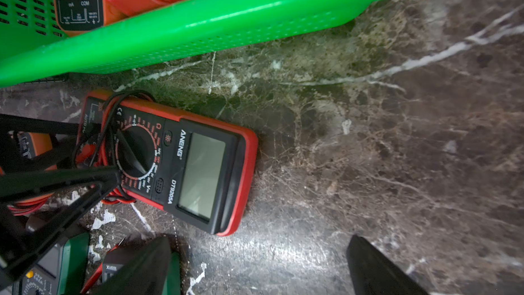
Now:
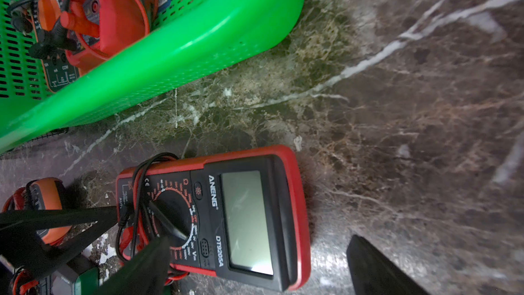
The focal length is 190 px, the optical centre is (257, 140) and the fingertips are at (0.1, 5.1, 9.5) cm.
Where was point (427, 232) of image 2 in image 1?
[459, 222]
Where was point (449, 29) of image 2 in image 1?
[514, 40]
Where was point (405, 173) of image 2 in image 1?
[448, 167]
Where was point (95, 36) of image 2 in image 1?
out of view
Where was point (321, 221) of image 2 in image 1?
[357, 204]
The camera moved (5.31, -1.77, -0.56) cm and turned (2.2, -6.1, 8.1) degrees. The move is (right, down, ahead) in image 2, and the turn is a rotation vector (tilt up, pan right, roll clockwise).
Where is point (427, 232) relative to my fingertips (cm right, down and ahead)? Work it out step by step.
Same point in image 1: (459, 222)
Lens distortion: small
With the camera's turn undone = (459, 222) rotated by (-2.2, 6.1, -8.1) degrees = (524, 207)
Shift in x = 524 - 427 = 97 px
Pixels from centre = 524 - 257 = 267 px
Depth = (focal length * move right - pixels from centre * move ahead) / shift = (190 * 5.31 - 267 * (-0.56)) / 97 = (1008.9 - (-149.52)) / 97 = 1158.42 / 97 = 11.9 cm
Right of the camera ~ 10.7 cm
Down from the camera ~ 5.5 cm
Offset = (right, down, depth) - fingertips = (10.7, 5.5, 11.9) - (0.1, 5.1, 9.5) = (10.6, 0.4, 2.4) cm
Would the fingertips close on that exact spot? no
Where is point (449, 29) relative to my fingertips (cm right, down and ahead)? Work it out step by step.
Same point in image 1: (514, 40)
Lens distortion: small
With the camera's turn undone = (514, 40) rotated by (-2.2, 6.1, -8.1) degrees = (553, -8)
Shift in x = 553 - 449 = 104 px
Pixels from centre = 553 - 257 = 296 px
Depth = (focal length * move right - pixels from centre * move ahead) / shift = (190 * 5.31 - 296 * (-0.56)) / 104 = (1008.9 - (-165.76)) / 104 = 1174.66 / 104 = 11.3 cm
Right of the camera ~ 11.5 cm
Down from the camera ~ -6.2 cm
Offset = (right, down, depth) - fingertips = (11.5, -6.2, 11.3) - (0.1, 5.1, 9.5) = (11.4, -11.3, 1.8) cm
Would the fingertips close on that exact spot? no
